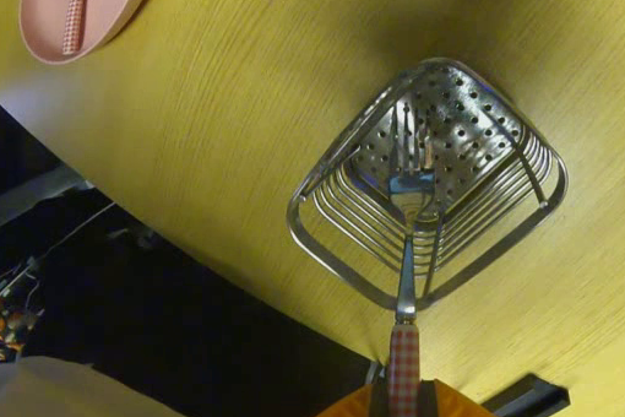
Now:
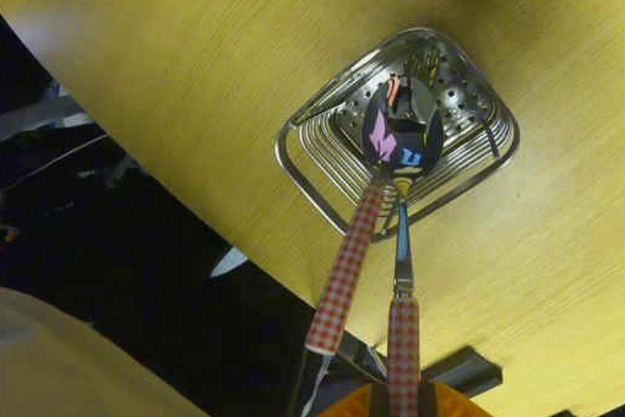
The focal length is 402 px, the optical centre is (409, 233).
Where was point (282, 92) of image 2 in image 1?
[293, 140]
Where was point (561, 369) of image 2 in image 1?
out of view
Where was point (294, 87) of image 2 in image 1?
[305, 134]
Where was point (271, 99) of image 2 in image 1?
[283, 150]
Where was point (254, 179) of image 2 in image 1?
[281, 236]
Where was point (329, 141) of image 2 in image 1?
[349, 193]
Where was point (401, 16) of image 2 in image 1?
[403, 39]
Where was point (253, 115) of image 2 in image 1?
[266, 170]
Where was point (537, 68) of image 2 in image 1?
[563, 75]
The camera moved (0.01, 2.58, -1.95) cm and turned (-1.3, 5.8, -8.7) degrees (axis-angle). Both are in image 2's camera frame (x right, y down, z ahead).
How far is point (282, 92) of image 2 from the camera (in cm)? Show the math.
Match in image 1: (293, 140)
Lens distortion: too large to triangulate
Estimated depth ≈ 25.3 cm
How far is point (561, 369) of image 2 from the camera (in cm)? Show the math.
Match in image 1: out of view, so can't triangulate
Estimated depth ≈ 34.4 cm
